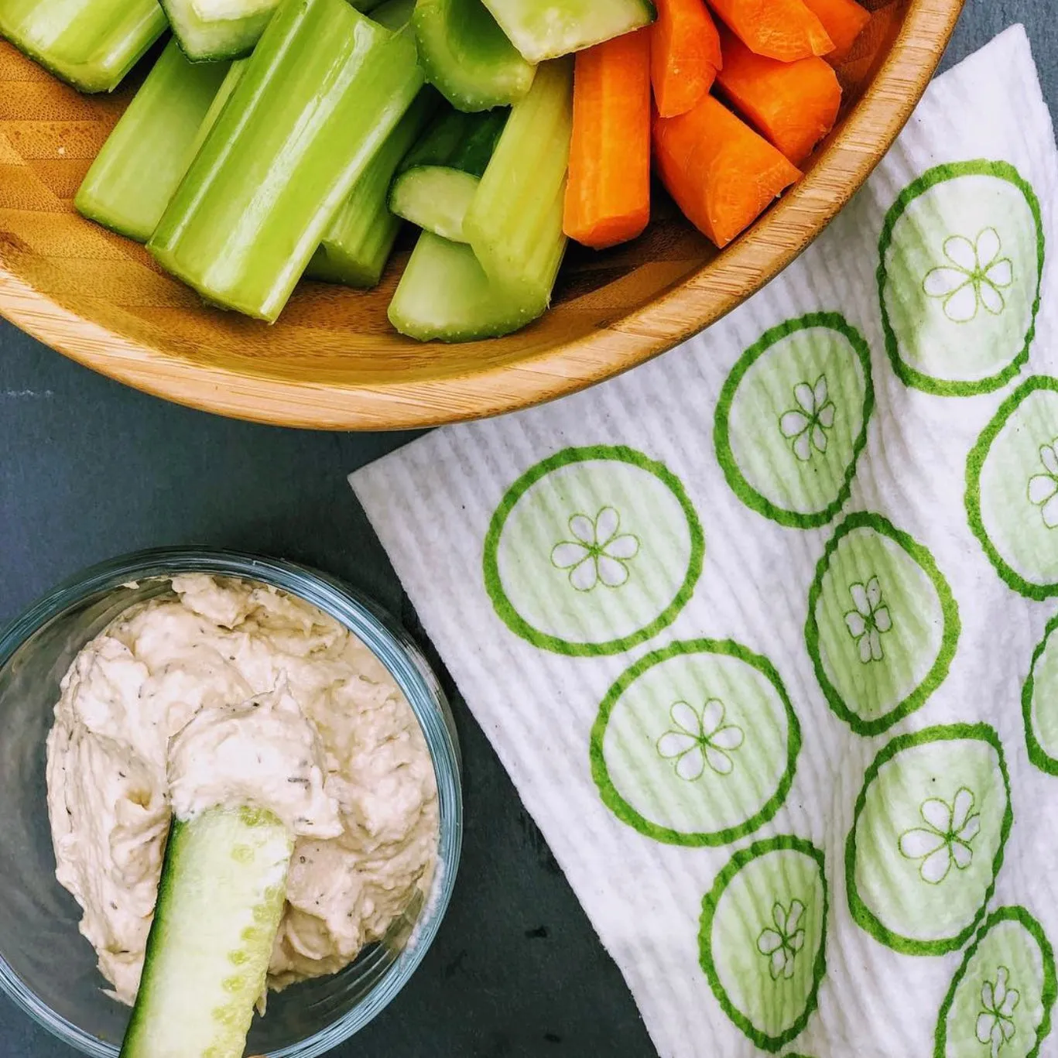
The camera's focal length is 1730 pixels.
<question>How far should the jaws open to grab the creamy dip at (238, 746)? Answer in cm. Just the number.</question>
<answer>9.4</answer>
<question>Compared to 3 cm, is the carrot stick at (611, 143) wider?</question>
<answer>No</answer>
